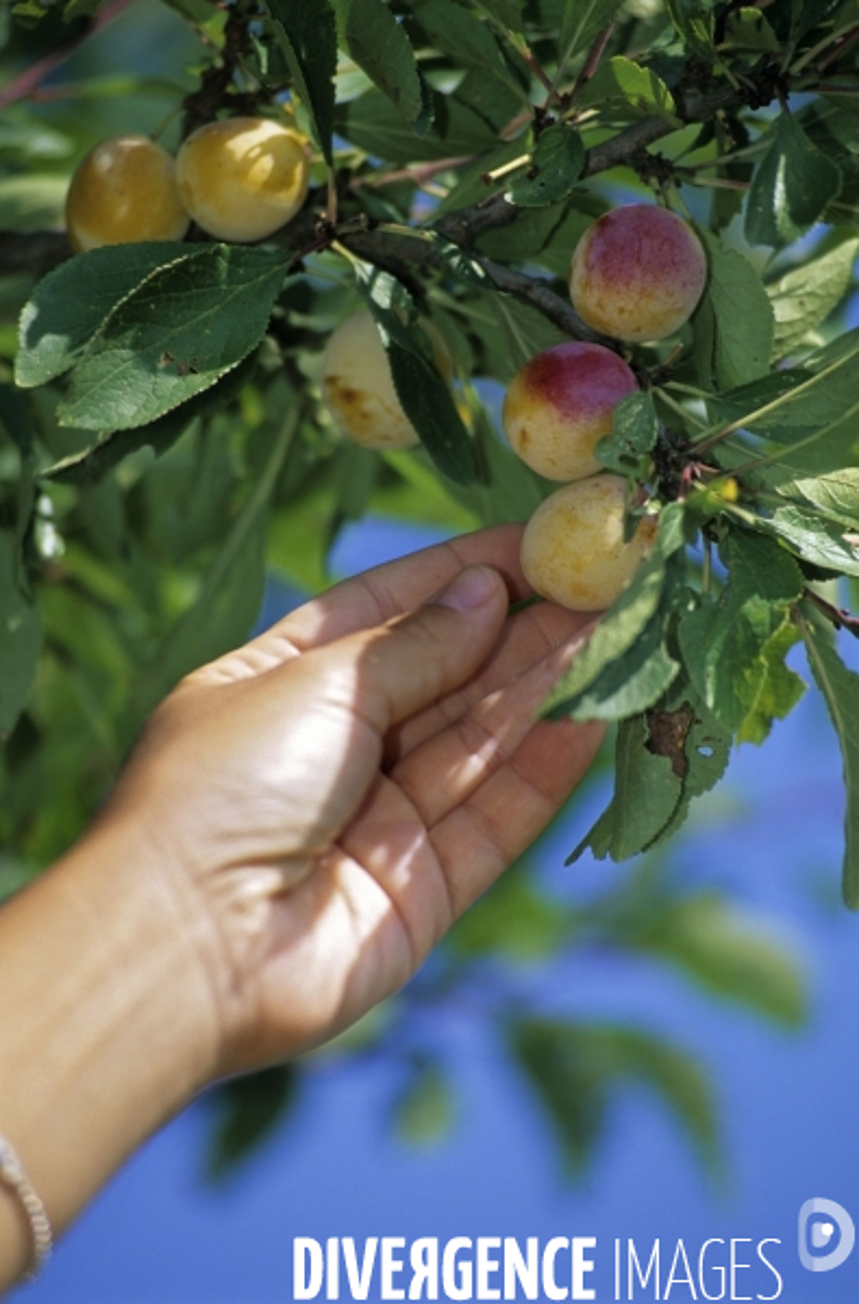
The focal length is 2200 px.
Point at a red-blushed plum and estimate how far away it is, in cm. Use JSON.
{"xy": [564, 407], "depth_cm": 57.0}
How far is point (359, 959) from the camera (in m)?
0.643
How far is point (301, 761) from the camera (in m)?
0.613
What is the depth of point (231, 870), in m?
0.613
